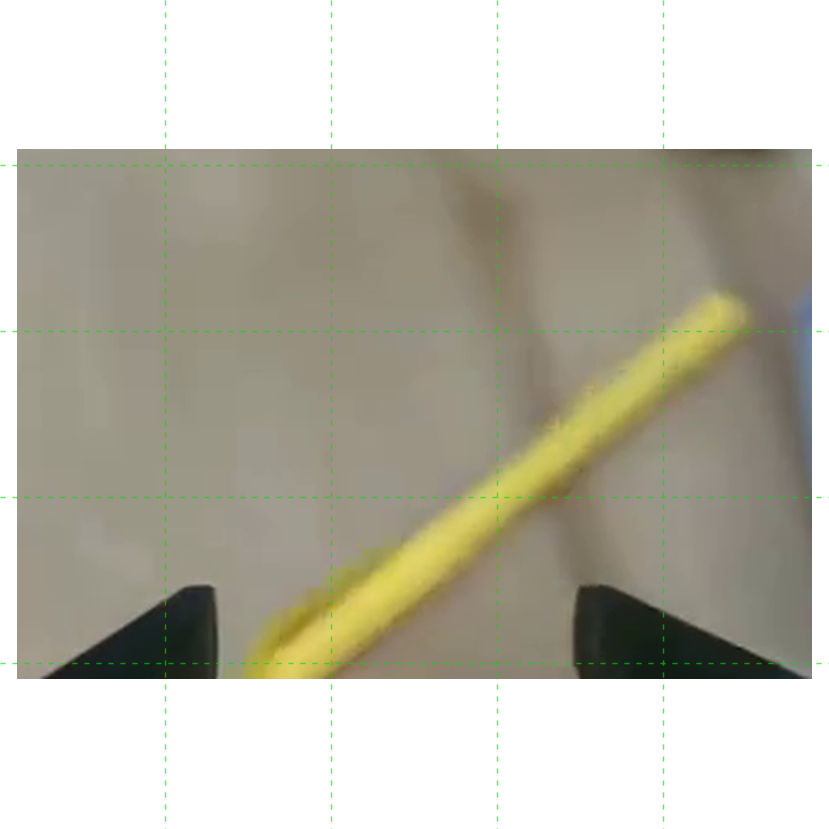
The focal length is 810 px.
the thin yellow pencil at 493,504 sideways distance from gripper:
right: 25 mm
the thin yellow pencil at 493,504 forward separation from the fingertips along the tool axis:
64 mm
